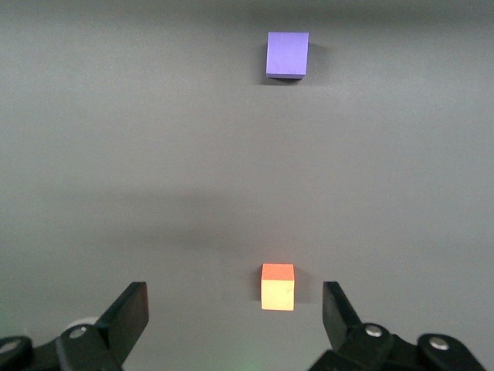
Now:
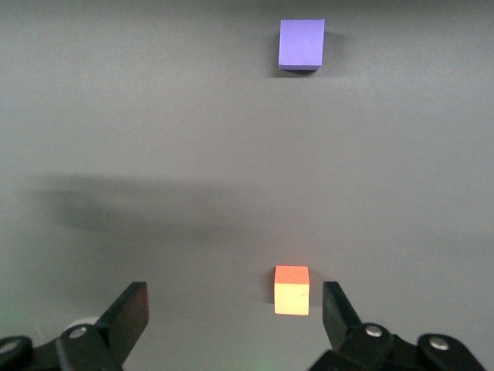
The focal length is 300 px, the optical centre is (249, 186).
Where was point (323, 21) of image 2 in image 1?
[307, 34]
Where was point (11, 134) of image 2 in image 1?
[3, 135]
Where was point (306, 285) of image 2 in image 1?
[292, 282]
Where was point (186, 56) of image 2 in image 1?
[178, 63]
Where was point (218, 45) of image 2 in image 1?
[209, 53]
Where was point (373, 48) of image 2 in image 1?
[354, 59]
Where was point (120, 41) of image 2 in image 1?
[114, 47]
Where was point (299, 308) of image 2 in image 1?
[284, 304]
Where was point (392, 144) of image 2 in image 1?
[371, 148]
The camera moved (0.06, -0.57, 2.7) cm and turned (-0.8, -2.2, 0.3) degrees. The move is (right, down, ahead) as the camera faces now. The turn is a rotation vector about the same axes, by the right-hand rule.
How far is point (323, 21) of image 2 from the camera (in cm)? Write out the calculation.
Same point in image 1: (307, 34)
Lens distortion: small
With the camera's turn undone = (307, 34) rotated by (0.8, 2.2, -0.3) degrees = (319, 27)
Shift in y = 27 - 21 = 6 px, too small to triangulate
Depth: about 41.1 cm
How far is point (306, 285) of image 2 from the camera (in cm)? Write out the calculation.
Same point in image 1: (292, 282)
Lens distortion: small
With the camera's turn undone = (292, 282) rotated by (0.8, 2.2, -0.3) degrees = (304, 278)
Shift in y = 278 - 285 = -7 px, too small to triangulate
Depth: about 52.2 cm
